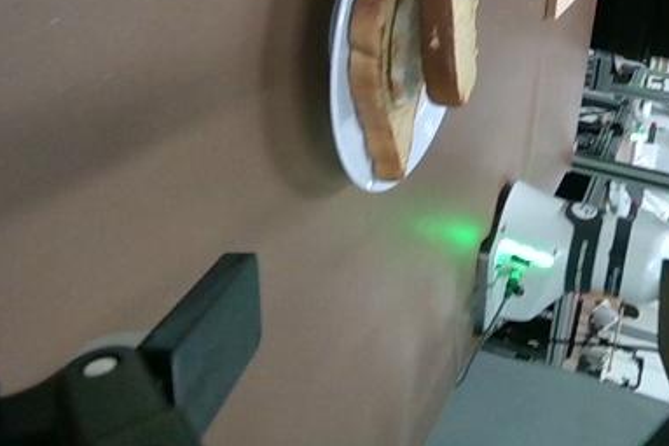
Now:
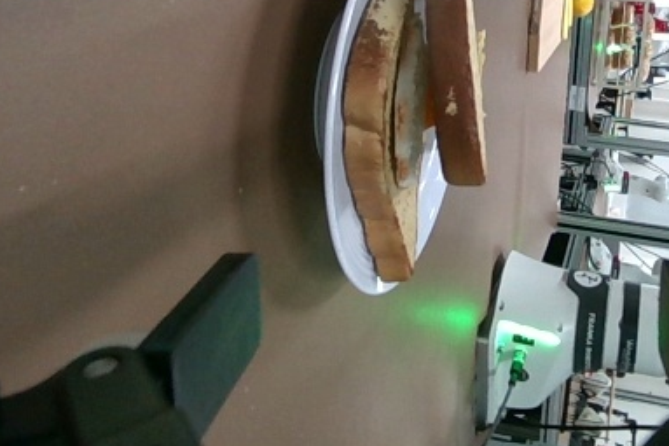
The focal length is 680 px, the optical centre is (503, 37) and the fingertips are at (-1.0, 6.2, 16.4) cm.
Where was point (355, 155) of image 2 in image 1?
[357, 75]
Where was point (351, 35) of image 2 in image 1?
out of view
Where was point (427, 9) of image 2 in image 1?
out of view
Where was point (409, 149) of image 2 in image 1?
[403, 74]
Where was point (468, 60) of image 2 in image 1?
[451, 5]
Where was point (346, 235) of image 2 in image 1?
[348, 139]
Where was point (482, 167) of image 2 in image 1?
[459, 92]
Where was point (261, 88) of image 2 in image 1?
[284, 16]
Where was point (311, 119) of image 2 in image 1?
[326, 44]
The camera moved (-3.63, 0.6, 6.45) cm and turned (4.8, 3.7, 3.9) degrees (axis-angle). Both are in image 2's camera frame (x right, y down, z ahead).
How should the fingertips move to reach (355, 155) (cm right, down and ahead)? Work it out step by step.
Same point in image 1: (357, 75)
Lens distortion: small
Corrected for the turn = (357, 75) rotated by (-4.8, -3.7, -3.9) degrees = (314, 145)
Disparity in x = 314 - 355 = -41 px
Pixels from centre = 314 - 503 = -189 px
Depth = (focal length * move right - pixels from centre * move ahead) / disparity = (680 * (-3.63) - (-189) * 6.45) / (-41) = (-2468.4 - (-1219.05)) / (-41) = -1249.35 / (-41) = 30.5 cm
Right of the camera = (x - centre x) * depth / focal length = (355 - 503) * 30.5 / 680 = -6.6 cm
Down from the camera = (y - centre y) * depth / focal length = (155 - 37) * 30.5 / 680 = 5.3 cm
From the fingertips = (right, down, depth) - fingertips = (-6.6, 5.3, 30.5) - (-1.0, 6.2, 16.4) = (-5.6, -0.9, 14.1) cm
Between the fingers? no
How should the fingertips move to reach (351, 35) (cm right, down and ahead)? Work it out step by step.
Same point in image 1: out of view, so can't triangulate
Depth: about 30.1 cm
Right of the camera = (x - centre x) * depth / focal length = (351 - 503) * 30.1 / 680 = -6.7 cm
Down from the camera = (y - centre y) * depth / focal length = (35 - 37) * 30.1 / 680 = -0.1 cm
From the fingertips = (right, down, depth) - fingertips = (-6.7, -0.1, 30.1) - (-1.0, 6.2, 16.4) = (-5.7, -6.3, 13.7) cm
Between the fingers? no
